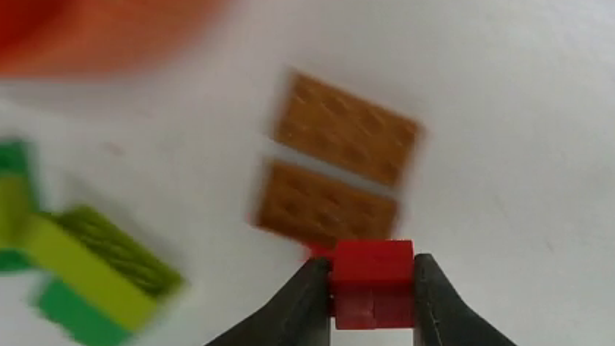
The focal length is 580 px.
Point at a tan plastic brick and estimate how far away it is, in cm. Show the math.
Position in the image: (327, 123)
Edge pixels: (286, 106), (409, 158)
Size in pixels = √((409 - 286)² + (158 - 106)²) = 134 px
Real size ≈ 6.0 cm
Depth = focal length × real size / size in pixels = 580 × 6.0 / 134 = 26.0 cm
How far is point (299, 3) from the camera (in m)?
0.259
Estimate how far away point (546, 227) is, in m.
0.263
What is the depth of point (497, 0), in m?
0.250
